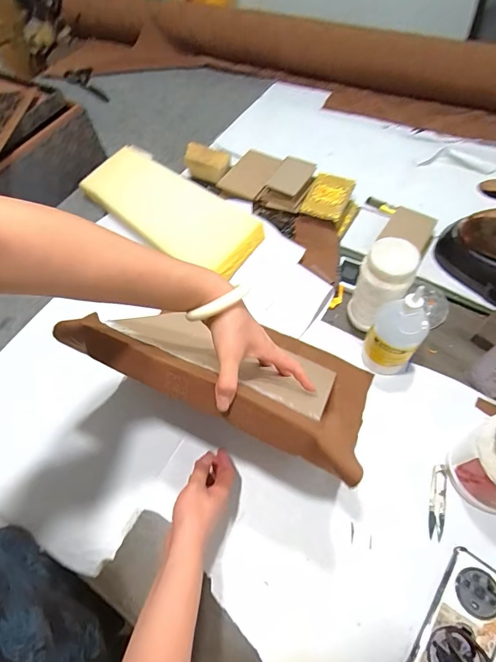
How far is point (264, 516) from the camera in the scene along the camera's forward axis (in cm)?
55.9

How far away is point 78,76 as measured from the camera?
1209 millimetres

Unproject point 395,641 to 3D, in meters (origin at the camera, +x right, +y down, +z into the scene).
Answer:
(0.189, 0.399, 0.475)

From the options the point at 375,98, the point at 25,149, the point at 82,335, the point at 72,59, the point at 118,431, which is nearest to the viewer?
the point at 82,335

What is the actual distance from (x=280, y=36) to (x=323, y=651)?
140.4 cm

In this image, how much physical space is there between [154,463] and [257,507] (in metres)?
0.181

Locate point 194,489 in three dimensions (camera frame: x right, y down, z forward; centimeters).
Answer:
(-6.8, 20.2, 47.0)

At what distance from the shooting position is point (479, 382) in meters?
0.615

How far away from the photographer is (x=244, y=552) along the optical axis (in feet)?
1.755

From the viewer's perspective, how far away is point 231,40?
1.131 m

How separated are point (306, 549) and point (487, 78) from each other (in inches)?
45.72

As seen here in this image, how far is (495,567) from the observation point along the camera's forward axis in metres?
0.506

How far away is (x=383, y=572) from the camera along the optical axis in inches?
20.32

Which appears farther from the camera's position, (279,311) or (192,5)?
(192,5)

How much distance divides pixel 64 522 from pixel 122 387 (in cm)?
22.5

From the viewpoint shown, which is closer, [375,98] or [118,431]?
[118,431]

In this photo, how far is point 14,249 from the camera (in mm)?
300

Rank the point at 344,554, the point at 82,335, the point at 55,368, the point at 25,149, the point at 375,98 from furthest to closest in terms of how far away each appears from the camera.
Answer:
the point at 375,98 → the point at 25,149 → the point at 55,368 → the point at 344,554 → the point at 82,335

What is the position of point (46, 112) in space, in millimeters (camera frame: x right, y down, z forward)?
(-455, -492, 834)

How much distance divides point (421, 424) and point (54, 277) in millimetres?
578

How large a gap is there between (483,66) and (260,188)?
0.662 metres

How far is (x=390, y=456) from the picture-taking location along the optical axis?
1.947 feet

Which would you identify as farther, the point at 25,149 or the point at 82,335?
the point at 25,149
